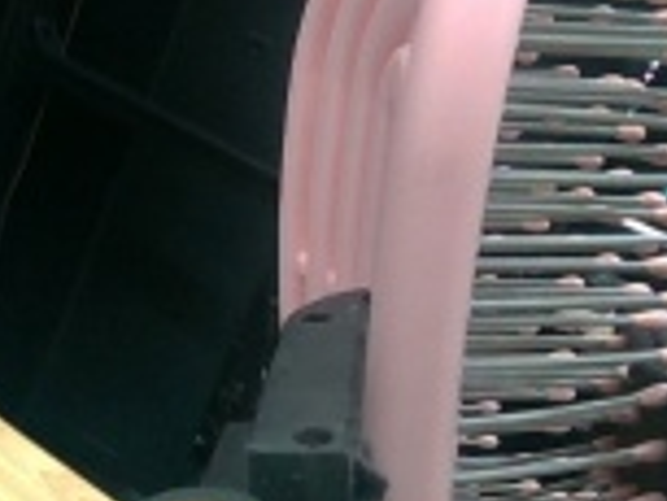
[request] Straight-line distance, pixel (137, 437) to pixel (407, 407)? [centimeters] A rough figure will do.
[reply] 151 cm
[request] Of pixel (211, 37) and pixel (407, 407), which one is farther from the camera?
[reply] pixel (211, 37)
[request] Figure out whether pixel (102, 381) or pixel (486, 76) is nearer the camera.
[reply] pixel (486, 76)
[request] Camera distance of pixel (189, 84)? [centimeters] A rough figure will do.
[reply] 152 cm
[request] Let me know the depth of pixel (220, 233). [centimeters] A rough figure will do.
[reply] 143 cm
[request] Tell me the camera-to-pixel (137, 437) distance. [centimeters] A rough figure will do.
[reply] 153 cm
